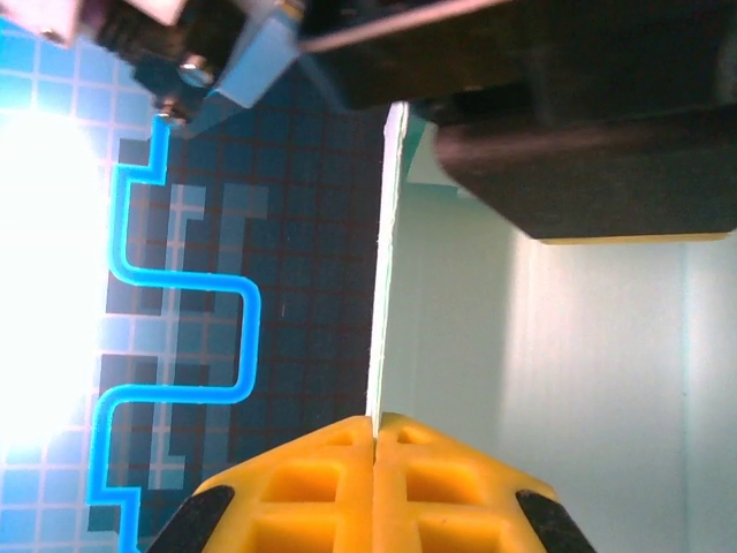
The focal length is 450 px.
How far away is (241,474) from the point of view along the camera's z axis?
67 millimetres

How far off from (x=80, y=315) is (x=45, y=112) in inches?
7.91

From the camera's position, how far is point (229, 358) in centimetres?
46.4

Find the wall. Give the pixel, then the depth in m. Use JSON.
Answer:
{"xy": [230, 311], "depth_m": 0.464}

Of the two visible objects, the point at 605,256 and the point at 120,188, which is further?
the point at 120,188

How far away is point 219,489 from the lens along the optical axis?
0.063m

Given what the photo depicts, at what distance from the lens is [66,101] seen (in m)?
0.437

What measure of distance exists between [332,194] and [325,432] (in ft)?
1.378

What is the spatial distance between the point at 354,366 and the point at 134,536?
0.278 metres

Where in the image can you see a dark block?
(576, 150)

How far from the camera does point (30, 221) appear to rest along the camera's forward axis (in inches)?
16.97

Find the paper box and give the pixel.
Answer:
(553, 380)

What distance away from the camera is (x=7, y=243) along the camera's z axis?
0.427 metres

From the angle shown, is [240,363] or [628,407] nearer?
[628,407]

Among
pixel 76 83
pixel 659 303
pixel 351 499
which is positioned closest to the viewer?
pixel 351 499

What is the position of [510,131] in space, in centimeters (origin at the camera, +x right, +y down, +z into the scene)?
(2.1, -2.1, 6.5)

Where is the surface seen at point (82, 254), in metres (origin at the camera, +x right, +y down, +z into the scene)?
(-0.283, -0.022, 0.439)

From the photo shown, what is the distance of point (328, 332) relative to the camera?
48.2 cm

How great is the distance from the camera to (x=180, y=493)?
455 millimetres

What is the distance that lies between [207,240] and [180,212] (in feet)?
0.128
